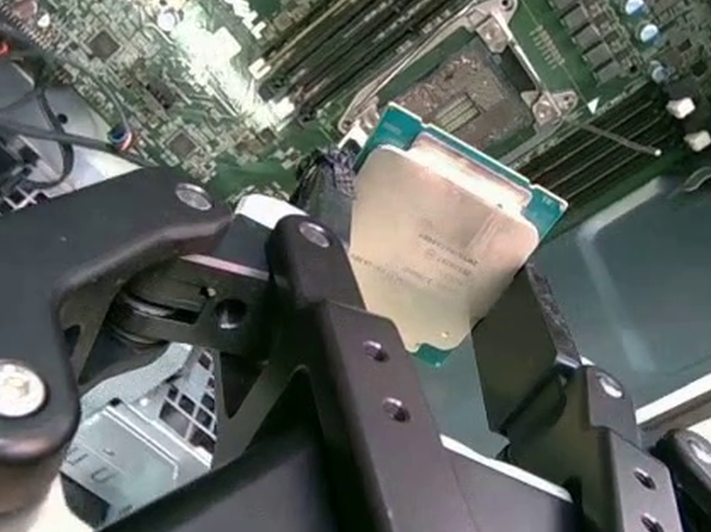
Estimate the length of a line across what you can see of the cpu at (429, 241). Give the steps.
Real size ≈ 4.1 cm
Edges: (354, 197), (505, 286)
Apparent size = √((505 - 354)² + (286 - 197)²) = 175 px
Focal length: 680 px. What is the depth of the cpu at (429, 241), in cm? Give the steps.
Depth = focal length × real size / apparent size = 680 × 4.1 / 175 = 15.9 cm
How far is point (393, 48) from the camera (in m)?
0.315
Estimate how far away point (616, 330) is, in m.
0.295
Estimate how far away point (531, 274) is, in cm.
15.3
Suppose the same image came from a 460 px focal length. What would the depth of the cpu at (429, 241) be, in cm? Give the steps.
Depth = focal length × real size / apparent size = 460 × 4.1 / 175 = 10.8 cm
